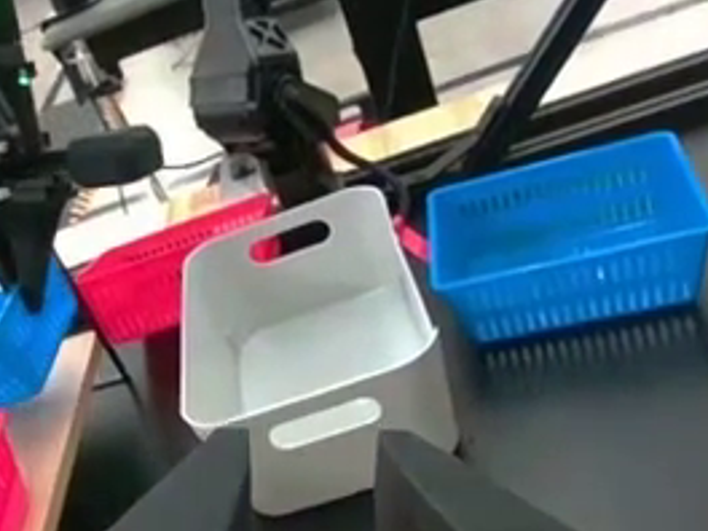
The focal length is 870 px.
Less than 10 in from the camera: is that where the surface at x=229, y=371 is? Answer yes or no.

no

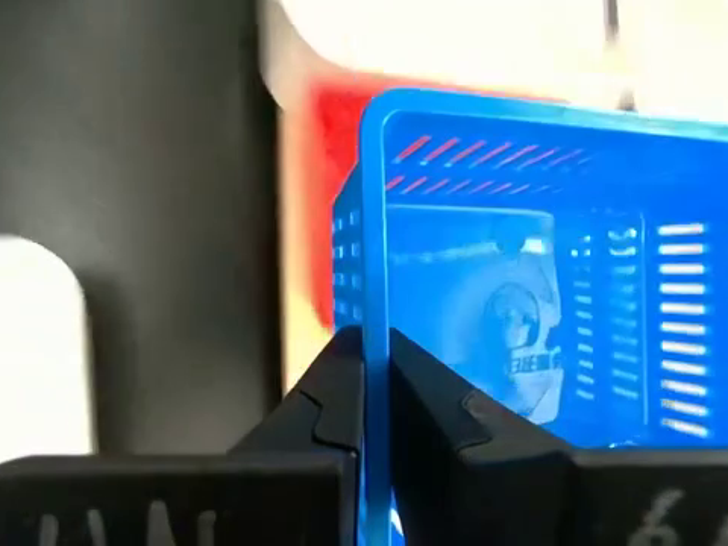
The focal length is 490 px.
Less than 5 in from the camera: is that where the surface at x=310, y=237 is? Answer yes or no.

no

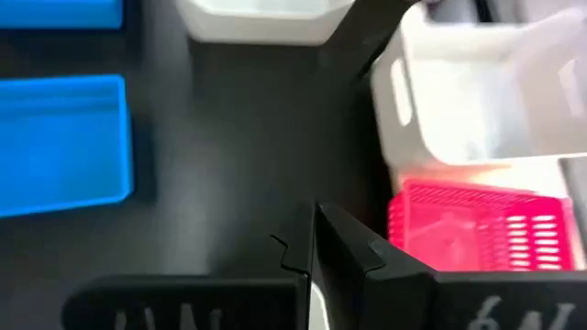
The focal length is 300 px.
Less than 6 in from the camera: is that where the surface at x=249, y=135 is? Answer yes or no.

no

